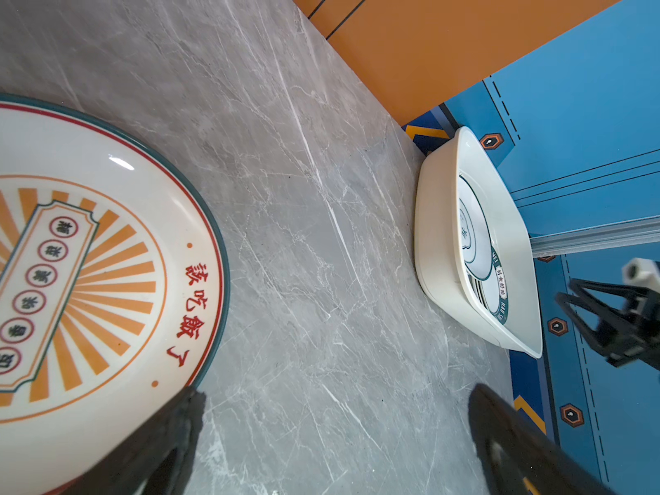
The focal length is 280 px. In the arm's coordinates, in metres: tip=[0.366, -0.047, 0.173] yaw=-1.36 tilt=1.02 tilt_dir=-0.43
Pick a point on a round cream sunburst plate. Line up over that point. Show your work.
Round cream sunburst plate: pixel (88, 262)
Spot straight below the gripper: (186, 367)
Gap right in the picture ≈ -0.062 m
Gap up in the picture ≈ 0.062 m
Picture right, in the arm's axes = (cos(yaw), sin(yaw)) = (cos(-1.36), sin(-1.36)) = (0.209, -0.978)
Picture up, in the arm's axes = (-sin(yaw), cos(yaw)) = (0.978, 0.209)
Move = gap right × picture right + gap up × picture up = -0.062 × (0.209, -0.978) + 0.062 × (0.978, 0.209) = (0.048, 0.074) m
Goal = tip + move = (0.366, -0.047) + (0.048, 0.074) = (0.414, 0.027) m
Length of the move = √(0.048² + 0.074²) = 0.088 m
Lined up before moving (within 0.02 m)? 0.088 ≥ 0.02, so no
